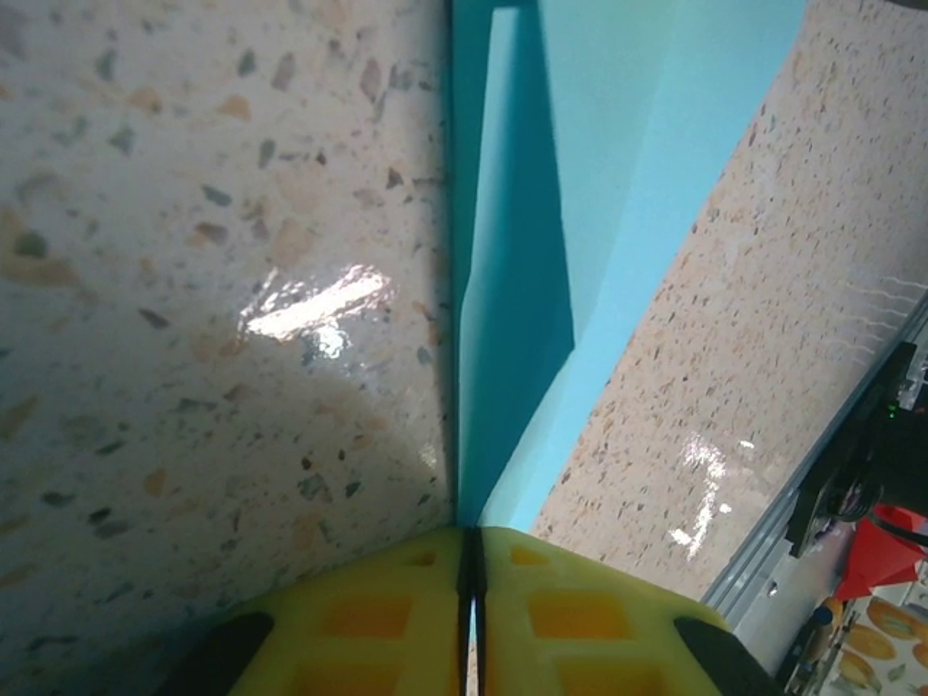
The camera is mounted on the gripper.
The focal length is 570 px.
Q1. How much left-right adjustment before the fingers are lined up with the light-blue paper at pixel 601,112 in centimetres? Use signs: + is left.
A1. -1.7

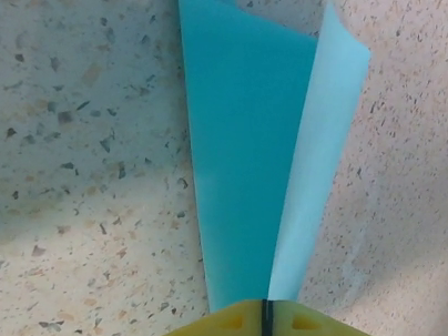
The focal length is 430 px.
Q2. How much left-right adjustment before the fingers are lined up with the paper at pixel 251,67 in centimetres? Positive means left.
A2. 0.6

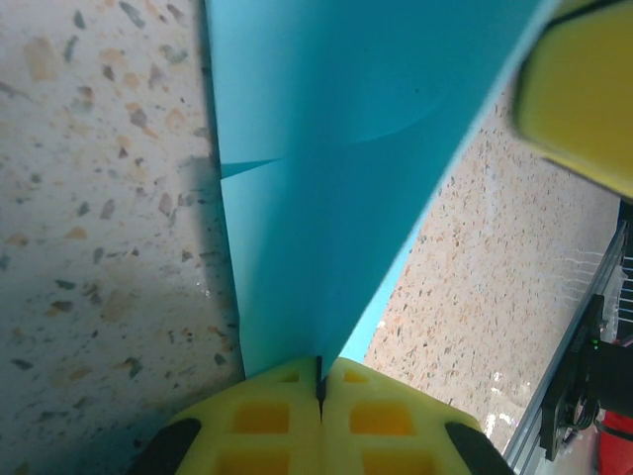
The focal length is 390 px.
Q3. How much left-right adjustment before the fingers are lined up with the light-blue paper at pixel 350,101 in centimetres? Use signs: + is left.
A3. -0.6

